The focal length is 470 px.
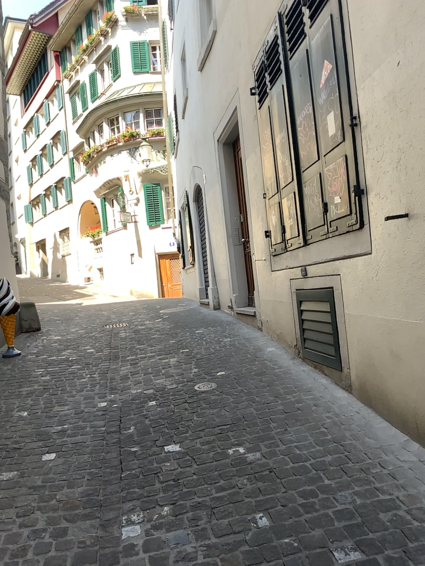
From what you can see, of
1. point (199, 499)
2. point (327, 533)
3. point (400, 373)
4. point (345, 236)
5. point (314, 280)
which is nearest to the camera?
point (327, 533)

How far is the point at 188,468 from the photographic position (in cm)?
262

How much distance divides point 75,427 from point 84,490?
0.91 meters

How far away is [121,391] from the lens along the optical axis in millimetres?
4047

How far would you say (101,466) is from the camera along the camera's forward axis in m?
2.75

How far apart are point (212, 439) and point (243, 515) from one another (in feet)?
2.65

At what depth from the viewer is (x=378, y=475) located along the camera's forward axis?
2.34m

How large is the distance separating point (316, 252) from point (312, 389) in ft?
3.54

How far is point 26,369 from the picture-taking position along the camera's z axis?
193 inches

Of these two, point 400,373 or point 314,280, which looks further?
point 314,280

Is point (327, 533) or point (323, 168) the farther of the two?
point (323, 168)

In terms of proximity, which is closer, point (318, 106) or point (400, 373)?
point (400, 373)

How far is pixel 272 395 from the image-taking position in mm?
3568

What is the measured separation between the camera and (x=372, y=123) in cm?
266

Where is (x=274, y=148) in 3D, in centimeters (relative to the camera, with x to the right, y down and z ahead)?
(57, -125, 443)

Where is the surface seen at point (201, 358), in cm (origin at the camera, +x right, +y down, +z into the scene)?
(-12, 79, 487)

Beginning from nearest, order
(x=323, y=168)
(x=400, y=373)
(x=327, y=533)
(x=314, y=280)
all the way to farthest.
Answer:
(x=327, y=533), (x=400, y=373), (x=323, y=168), (x=314, y=280)

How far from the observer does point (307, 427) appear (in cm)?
297

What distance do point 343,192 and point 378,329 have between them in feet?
3.09

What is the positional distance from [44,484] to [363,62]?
2958 millimetres

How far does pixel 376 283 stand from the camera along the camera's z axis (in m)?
2.83

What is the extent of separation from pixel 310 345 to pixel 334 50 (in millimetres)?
2330

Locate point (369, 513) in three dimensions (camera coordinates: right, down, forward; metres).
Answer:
(0.68, 1.01, 2.06)
